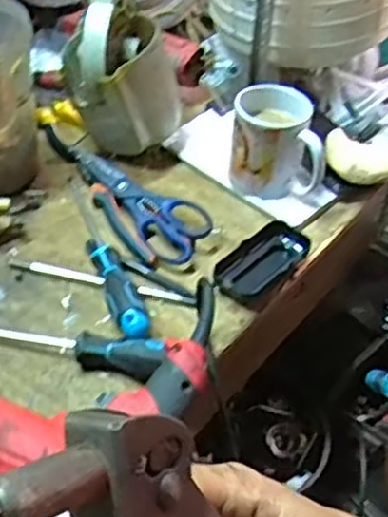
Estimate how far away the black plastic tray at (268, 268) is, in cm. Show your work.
Edge pixels: (222, 294), (301, 232)
Real size across the line of sight ≈ 10.0 cm
Apparent size = sqrt((301 - 222)^2 + (294 - 232)^2) = 100 px
Focal length ≈ 720 px
Distance from the camera = focal length * real size / apparent size = 720 * 10.0 / 100 = 72.0 cm
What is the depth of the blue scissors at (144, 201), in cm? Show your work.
Edge pixels: (77, 150), (194, 254)
Real size across the line of sight ≈ 17.0 cm
Apparent size = sqrt((194 - 77)^2 + (254 - 150)^2) = 157 px
Distance from the camera = focal length * real size / apparent size = 720 * 17.0 / 157 = 78.0 cm
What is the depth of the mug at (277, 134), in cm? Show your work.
Edge pixels: (277, 83), (277, 198)
Real size across the line of sight ≈ 12.7 cm
Apparent size = 198 - 83 = 115 px
Distance from the camera = focal length * real size / apparent size = 720 * 12.7 / 115 = 79.5 cm
